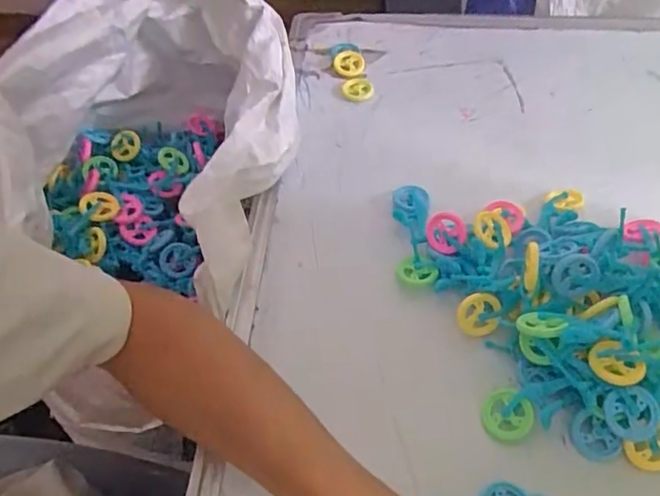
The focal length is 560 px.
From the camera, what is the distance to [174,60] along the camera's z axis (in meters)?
0.59

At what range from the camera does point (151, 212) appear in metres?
0.53

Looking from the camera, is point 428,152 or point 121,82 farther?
point 121,82

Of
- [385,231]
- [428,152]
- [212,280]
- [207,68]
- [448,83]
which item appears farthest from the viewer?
[207,68]

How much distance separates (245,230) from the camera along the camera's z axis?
398 mm

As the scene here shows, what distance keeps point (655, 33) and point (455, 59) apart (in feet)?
0.74

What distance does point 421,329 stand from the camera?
40.5 centimetres

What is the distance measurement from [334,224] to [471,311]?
0.438 ft

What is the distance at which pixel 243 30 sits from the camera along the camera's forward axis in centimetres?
51.1

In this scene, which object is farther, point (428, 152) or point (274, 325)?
point (428, 152)

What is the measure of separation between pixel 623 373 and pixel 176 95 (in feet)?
1.72

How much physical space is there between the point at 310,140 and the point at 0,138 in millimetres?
234

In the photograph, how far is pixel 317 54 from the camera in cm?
58.9

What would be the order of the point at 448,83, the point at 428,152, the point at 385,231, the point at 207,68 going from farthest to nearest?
the point at 207,68
the point at 448,83
the point at 428,152
the point at 385,231

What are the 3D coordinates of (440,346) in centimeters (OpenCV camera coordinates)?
(8.3, 7.3, 40.9)

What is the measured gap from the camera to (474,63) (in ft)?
1.82

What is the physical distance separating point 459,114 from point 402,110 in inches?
2.11

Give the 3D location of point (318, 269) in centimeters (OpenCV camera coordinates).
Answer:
(-0.8, 1.6, 42.0)

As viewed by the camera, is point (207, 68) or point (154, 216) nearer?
point (154, 216)

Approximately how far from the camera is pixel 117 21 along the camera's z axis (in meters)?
0.46

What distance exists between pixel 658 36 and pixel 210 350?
0.57 m

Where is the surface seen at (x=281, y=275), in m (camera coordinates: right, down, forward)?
(-0.035, 0.020, 0.415)

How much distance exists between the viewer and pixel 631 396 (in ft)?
0.98
